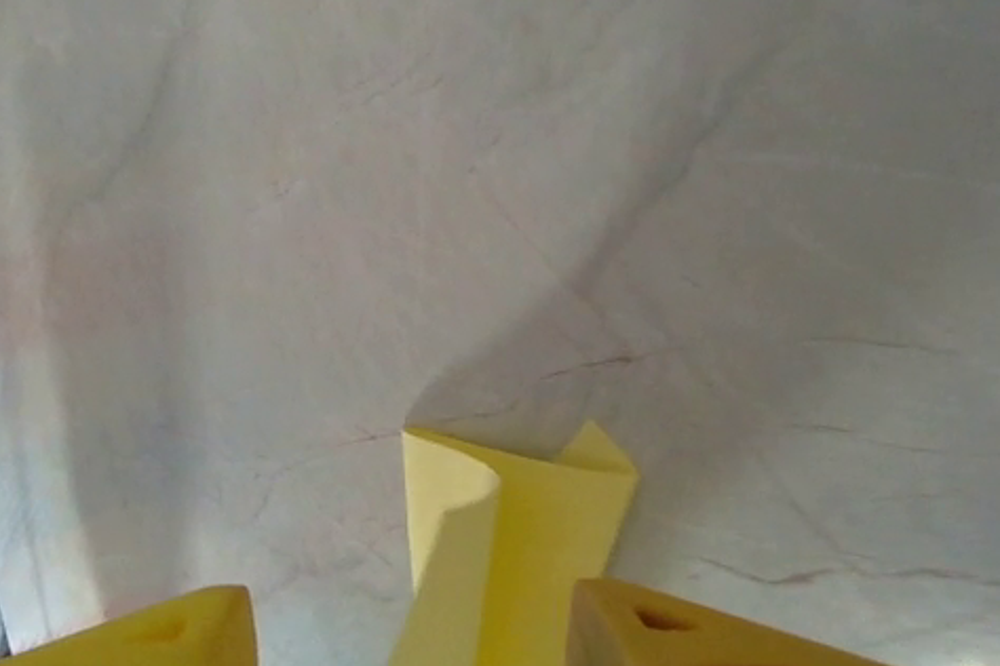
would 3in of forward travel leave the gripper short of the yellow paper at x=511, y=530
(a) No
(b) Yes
b
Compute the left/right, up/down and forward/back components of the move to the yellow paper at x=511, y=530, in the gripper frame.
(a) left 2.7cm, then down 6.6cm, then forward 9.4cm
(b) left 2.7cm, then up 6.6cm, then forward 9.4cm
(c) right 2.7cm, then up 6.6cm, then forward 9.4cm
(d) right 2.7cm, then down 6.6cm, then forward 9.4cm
d
